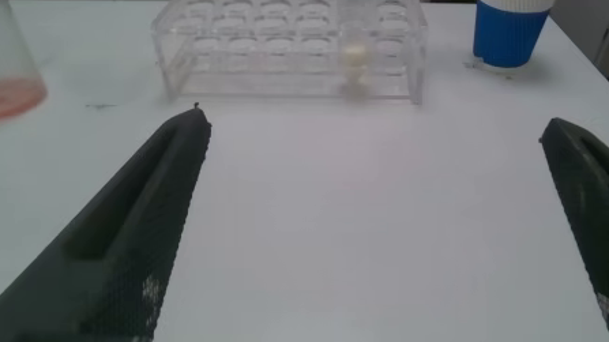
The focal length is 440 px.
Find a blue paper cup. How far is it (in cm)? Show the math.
Position in the image: (503, 42)
Edges: (477, 15), (545, 20)
Size in pixels = sqrt((545 - 477)^2 + (20 - 15)^2) = 68 px
True size: about 6.3 cm
Depth = focal length * true size / size in pixels = 440 * 6.3 / 68 = 40.8 cm
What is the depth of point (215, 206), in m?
0.314
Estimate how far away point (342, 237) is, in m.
0.293
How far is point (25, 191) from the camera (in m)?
0.325
